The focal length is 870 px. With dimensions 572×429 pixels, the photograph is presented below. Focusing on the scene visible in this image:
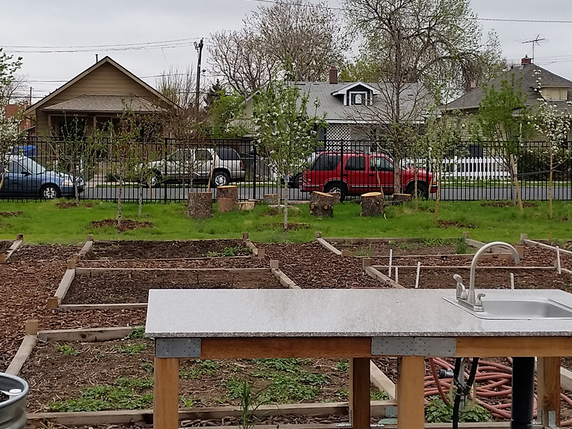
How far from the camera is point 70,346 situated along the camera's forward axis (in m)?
6.97

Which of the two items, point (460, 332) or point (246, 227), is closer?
point (460, 332)

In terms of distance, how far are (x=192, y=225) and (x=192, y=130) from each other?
42.7 ft

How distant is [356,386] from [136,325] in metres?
3.49

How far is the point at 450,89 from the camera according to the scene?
34.8 m

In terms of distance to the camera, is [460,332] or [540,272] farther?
[540,272]

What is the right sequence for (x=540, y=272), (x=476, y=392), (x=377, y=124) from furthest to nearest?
(x=377, y=124)
(x=540, y=272)
(x=476, y=392)

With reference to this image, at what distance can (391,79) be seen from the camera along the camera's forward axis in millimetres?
28702

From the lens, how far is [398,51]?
26122 millimetres

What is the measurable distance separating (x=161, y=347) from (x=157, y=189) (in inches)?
879

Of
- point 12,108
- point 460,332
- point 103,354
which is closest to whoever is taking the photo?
point 460,332

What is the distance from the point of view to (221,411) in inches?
189

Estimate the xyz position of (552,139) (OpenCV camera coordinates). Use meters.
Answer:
(6.68, -1.88, 21.99)

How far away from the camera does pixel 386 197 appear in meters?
23.1

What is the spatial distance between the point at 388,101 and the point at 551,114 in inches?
204

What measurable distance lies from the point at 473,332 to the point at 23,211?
17560 millimetres

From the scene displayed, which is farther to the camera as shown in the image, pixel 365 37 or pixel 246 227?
pixel 365 37

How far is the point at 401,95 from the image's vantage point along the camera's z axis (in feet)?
146

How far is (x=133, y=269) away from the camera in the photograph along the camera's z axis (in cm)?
1097

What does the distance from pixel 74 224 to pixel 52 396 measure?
12.2 m

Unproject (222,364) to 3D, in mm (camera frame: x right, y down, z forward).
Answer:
(-472, 1118, 6464)

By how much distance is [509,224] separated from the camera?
18.4m

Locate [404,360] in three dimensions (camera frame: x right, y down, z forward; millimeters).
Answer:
(482, 593, 3549)
